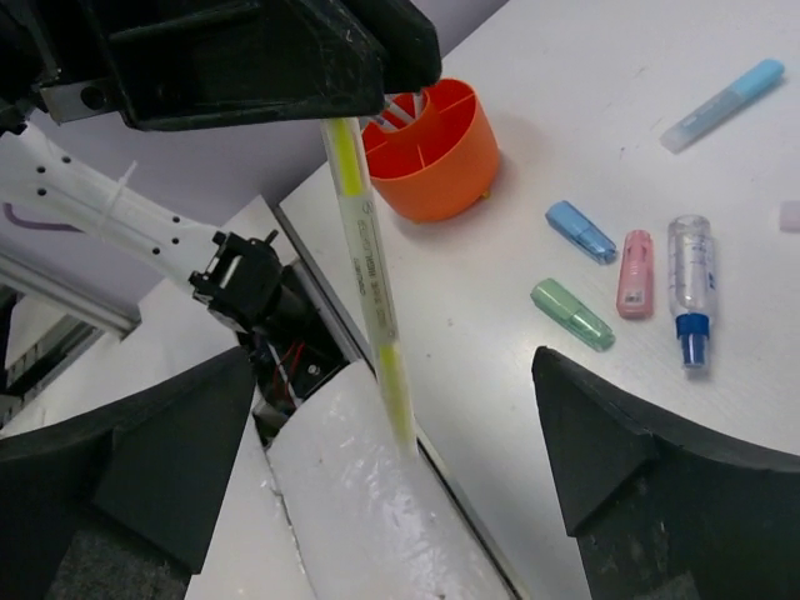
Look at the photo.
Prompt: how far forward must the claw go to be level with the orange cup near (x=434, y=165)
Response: 33.0 cm

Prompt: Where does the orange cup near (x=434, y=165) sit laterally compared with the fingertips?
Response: Right: 2.6 cm

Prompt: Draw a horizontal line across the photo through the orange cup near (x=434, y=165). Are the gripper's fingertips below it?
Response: Yes

